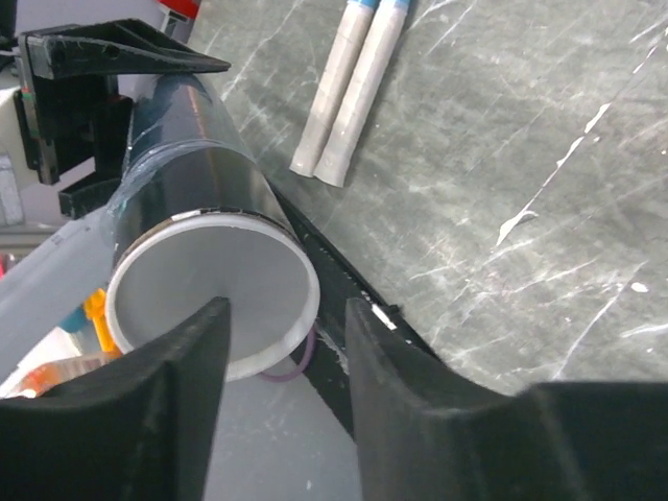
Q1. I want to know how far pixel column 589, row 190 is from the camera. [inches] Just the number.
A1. 12.0

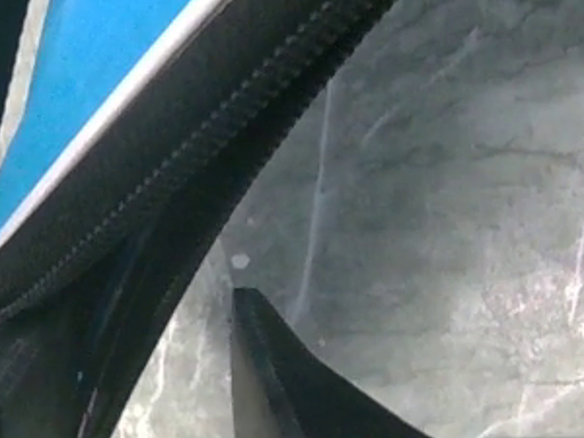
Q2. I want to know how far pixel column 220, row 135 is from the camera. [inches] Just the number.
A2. 3.8

